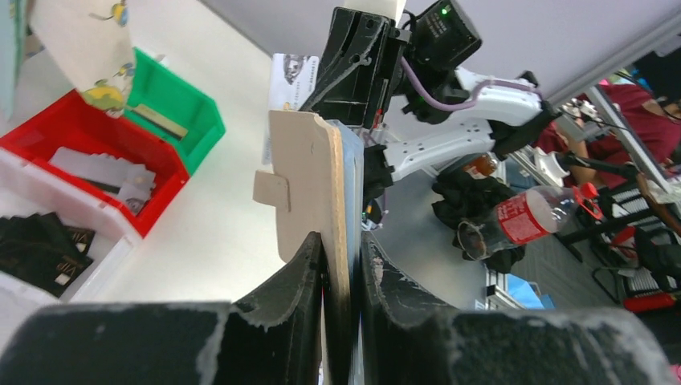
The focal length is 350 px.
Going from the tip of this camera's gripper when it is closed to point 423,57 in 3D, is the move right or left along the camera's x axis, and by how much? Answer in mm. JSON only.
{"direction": "right", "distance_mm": 85}

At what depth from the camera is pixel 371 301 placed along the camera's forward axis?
7.8 cm

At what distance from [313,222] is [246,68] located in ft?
2.315

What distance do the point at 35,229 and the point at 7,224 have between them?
0.026m

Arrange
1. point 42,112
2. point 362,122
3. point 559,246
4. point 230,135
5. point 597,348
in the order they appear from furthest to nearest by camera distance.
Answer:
point 559,246
point 230,135
point 42,112
point 362,122
point 597,348

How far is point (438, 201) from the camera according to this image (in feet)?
3.004

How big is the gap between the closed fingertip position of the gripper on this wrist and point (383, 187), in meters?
0.486

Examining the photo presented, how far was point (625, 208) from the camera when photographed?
150.38 inches

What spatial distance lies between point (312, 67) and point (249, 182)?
39.5 cm

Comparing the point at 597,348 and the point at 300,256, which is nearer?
the point at 597,348

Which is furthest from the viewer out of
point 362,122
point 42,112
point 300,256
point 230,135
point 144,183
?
point 230,135

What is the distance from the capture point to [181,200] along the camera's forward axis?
0.547 metres

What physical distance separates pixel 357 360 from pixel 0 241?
485 millimetres

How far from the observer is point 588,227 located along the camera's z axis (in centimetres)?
355.6

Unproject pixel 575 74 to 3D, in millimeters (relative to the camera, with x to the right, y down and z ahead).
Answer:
(492, -255, 738)

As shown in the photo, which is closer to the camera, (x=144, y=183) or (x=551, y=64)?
(x=144, y=183)

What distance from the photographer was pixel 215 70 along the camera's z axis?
706 millimetres

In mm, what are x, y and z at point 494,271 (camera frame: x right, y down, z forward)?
(407, 214, 950)

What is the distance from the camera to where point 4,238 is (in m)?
0.398

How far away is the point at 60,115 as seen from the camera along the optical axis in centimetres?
44.3

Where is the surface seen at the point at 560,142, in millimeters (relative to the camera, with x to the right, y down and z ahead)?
(952, -228, 1533)

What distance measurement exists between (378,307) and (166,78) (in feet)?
1.982

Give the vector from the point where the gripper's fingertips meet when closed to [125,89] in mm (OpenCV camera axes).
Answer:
(-257, -141, 255)

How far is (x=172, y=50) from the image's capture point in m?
0.665

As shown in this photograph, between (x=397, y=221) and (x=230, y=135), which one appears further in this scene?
(x=397, y=221)

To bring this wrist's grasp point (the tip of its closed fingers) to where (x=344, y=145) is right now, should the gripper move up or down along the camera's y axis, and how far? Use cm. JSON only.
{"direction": "up", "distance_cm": 3.4}

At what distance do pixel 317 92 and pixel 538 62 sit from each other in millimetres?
660
